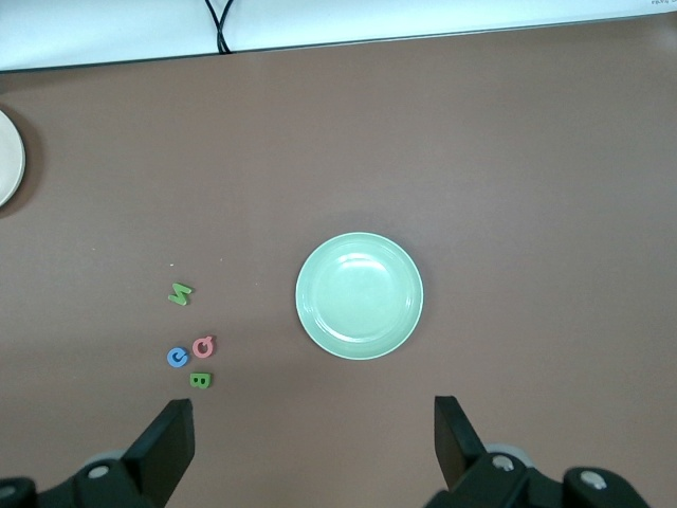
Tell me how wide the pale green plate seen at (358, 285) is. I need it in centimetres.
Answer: I'd put it at 20 centimetres.
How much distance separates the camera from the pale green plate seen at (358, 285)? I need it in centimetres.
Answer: About 66 centimetres.
